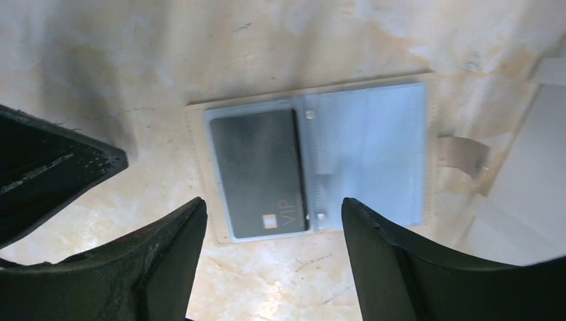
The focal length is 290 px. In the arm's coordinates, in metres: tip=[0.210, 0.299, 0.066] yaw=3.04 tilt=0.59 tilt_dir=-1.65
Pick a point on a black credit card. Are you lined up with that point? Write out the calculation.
Black credit card: at (256, 137)
Spot straight below the gripper: (277, 172)
Error right in the picture ~ -0.014 m
Error up in the picture ~ 0.024 m
Picture right, in the arm's axes = (cos(yaw), sin(yaw)) = (cos(3.04), sin(3.04)) = (-0.995, 0.101)
Picture up, in the arm's axes = (-sin(yaw), cos(yaw)) = (-0.101, -0.995)
Move = error right * picture right + error up * picture up = -0.014 * (-0.995, 0.101) + 0.024 * (-0.101, -0.995) = (0.012, -0.025) m
Target = tip + move = (0.210, 0.299) + (0.012, -0.025) = (0.222, 0.274) m
Distance to move = sqrt(0.012**2 + (-0.025)**2) = 0.028 m
Lined up (within 0.02 m)? 0.028 >= 0.02, so no
